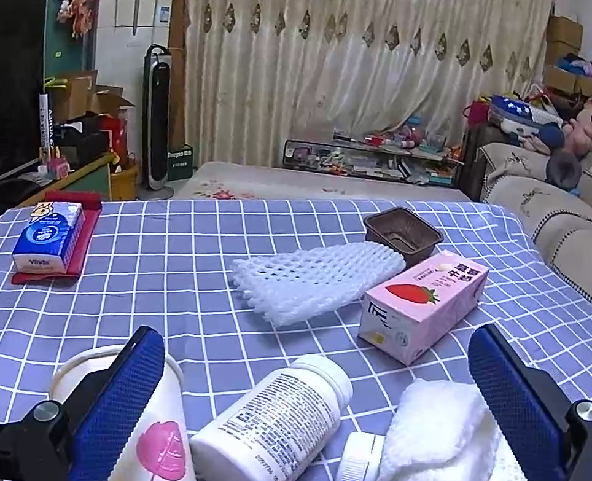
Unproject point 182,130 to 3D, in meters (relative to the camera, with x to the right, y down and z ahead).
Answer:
(-0.862, -0.823, 2.688)

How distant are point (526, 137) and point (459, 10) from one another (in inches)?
45.05

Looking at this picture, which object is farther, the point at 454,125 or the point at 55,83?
the point at 454,125

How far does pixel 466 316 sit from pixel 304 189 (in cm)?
194.7

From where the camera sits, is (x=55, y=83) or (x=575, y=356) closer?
(x=575, y=356)

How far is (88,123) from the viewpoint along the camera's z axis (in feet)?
5.709

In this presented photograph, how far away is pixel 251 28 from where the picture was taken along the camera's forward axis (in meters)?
2.444

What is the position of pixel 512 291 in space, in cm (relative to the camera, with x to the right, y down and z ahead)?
(22.1, 5.4, 34.1)

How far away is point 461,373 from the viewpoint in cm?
24.0

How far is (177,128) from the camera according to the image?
261.3 centimetres

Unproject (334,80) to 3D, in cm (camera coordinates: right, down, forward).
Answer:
(28.2, -120.0, 266.1)

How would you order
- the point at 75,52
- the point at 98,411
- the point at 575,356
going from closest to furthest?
the point at 98,411
the point at 575,356
the point at 75,52

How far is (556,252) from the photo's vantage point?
1.334 metres

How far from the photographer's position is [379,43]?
2494mm

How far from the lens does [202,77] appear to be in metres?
2.607

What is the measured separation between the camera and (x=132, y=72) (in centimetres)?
210.1

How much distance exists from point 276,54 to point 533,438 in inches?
112.49

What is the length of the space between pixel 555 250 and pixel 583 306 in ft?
4.254

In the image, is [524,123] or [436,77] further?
[436,77]

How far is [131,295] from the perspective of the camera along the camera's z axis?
0.283 meters

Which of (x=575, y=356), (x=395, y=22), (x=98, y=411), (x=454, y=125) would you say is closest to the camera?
(x=98, y=411)

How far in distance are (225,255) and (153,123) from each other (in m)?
2.126

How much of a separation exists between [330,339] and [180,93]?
2704mm
